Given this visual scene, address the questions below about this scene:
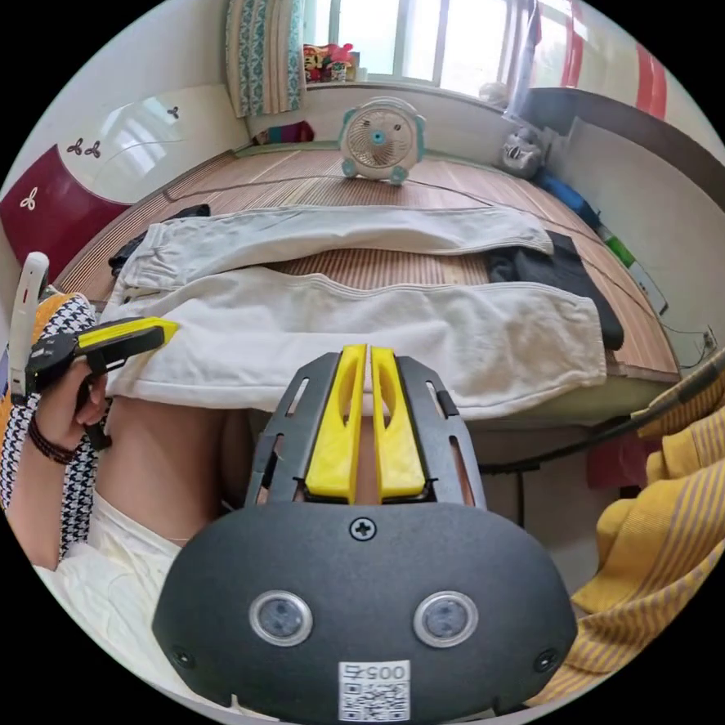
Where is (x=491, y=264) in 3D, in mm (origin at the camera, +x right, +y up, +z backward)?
(293, 222, -444)

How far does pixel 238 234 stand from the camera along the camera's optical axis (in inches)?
19.04

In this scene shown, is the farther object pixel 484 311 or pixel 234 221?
pixel 234 221

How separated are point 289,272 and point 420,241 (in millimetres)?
306

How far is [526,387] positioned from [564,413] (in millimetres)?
176

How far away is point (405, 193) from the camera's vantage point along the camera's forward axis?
0.693 metres

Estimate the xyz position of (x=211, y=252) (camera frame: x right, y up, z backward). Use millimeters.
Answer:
(-368, 262, -448)

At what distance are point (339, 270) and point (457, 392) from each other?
32.3cm

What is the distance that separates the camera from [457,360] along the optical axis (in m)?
0.340

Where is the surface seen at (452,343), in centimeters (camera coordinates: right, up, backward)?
(14.5, 3.0, -35.3)

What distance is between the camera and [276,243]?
432mm

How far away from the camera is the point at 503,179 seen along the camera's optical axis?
101.1 cm

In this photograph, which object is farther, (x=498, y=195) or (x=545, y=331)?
(x=498, y=195)

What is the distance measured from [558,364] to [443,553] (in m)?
0.458

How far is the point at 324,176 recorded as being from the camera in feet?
2.518

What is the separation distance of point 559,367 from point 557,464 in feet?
2.625

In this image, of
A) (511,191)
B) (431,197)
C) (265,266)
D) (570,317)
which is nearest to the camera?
(570,317)

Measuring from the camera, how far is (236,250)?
17.08 inches

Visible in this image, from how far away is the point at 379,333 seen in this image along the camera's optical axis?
0.361 m

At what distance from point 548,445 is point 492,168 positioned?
6.076 feet

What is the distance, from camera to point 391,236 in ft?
1.562

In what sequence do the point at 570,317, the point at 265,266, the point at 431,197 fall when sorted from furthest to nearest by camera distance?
1. the point at 431,197
2. the point at 265,266
3. the point at 570,317

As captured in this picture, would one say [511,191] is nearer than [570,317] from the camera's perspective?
No
